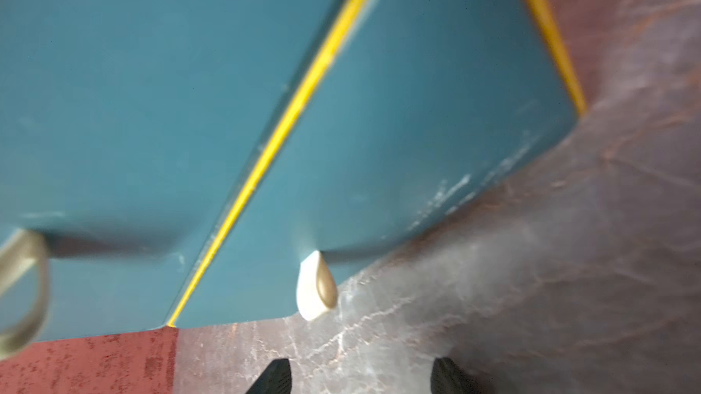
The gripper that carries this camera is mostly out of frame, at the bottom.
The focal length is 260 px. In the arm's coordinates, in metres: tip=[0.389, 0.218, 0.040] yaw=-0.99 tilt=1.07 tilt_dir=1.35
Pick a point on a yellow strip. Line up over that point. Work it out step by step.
Yellow strip: at (272, 148)
Going straight down, the gripper lands at: (407, 362)
Error right in the image ≈ 0.031 m (measured parallel to the ground, though from here the point appears left of the landing spot)
Error up in the image ≈ 0.055 m
Image right, in the arm's axes = (cos(yaw), sin(yaw)) = (cos(-0.99), sin(-0.99)) = (0.549, -0.836)
Image up, in the arm's axes = (-sin(yaw), cos(yaw)) = (0.836, 0.549)
Move = error right * image right + error up * image up = 0.031 * (0.549, -0.836) + 0.055 * (0.836, 0.549) = (0.063, 0.004) m
New position = tip + move = (0.389, 0.218) + (0.063, 0.004) = (0.452, 0.222) m
Distance to move = sqrt(0.063^2 + 0.004^2) = 0.063 m
Lined up to begin with (within 0.02 m)? 0.063 >= 0.02, so no
